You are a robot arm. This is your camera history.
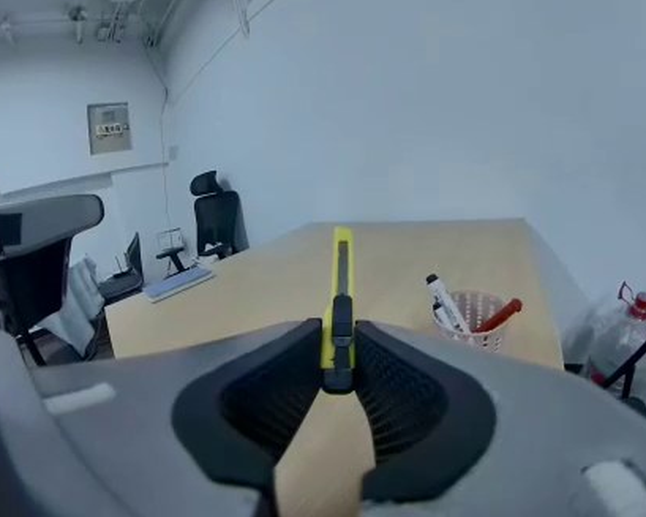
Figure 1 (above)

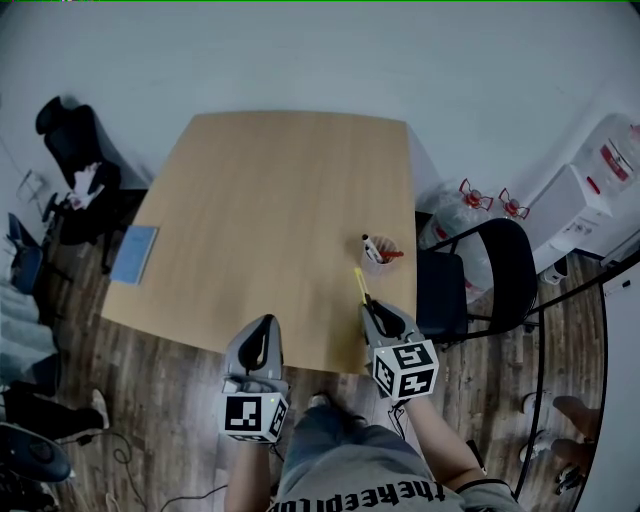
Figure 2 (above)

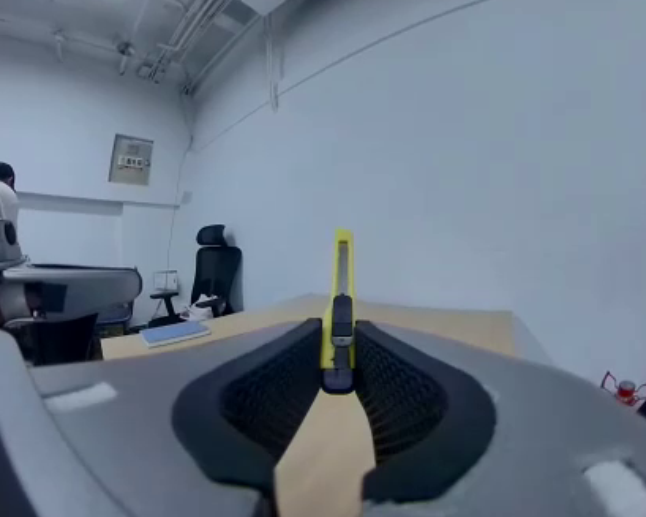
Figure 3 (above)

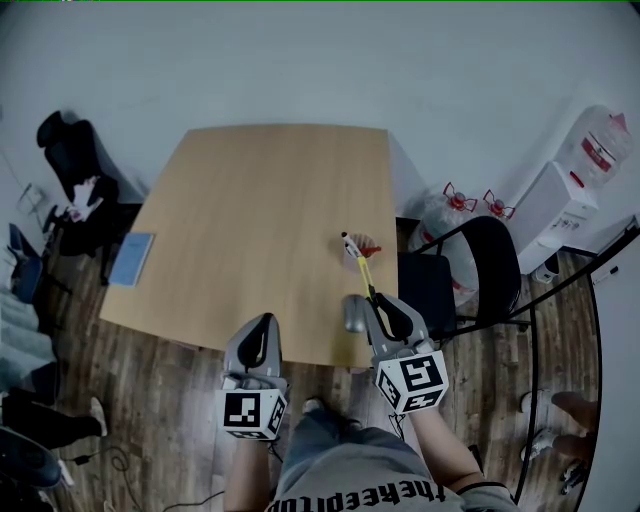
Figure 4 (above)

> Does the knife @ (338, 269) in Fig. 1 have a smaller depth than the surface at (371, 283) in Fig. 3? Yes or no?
yes
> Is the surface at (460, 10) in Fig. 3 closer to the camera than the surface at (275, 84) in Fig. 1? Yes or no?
yes
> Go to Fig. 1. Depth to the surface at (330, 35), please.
77.6 centimetres
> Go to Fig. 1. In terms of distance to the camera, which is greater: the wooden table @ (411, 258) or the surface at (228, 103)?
the surface at (228, 103)
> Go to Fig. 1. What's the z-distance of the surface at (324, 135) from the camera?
101.9 centimetres
